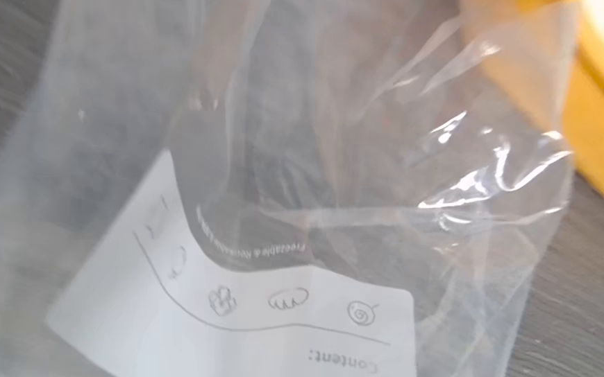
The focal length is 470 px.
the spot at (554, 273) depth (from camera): 0.31 m
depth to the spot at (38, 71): 0.16 m
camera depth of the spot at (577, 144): 0.29 m
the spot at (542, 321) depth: 0.31 m
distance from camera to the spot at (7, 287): 0.15 m
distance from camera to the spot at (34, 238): 0.16 m
